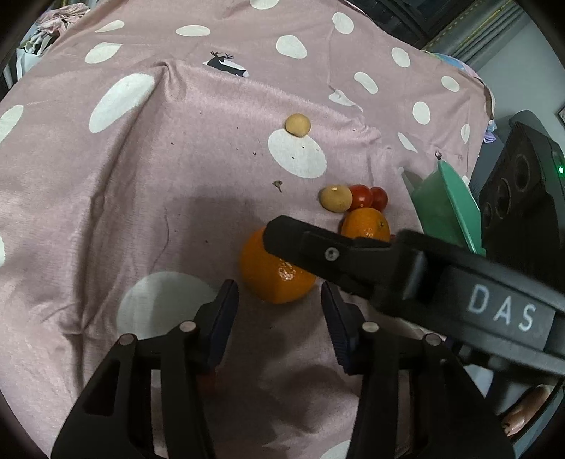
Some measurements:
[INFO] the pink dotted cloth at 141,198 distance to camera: 12.0 centimetres.
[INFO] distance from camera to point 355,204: 18.7 centimetres.
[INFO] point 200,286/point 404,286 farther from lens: Point 200,286.
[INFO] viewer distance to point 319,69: 32.8 centimetres.
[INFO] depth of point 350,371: 6.4 centimetres.
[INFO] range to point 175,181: 13.6 centimetres.
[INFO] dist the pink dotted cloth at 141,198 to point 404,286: 14.7 centimetres.
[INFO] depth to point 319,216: 18.0 centimetres.
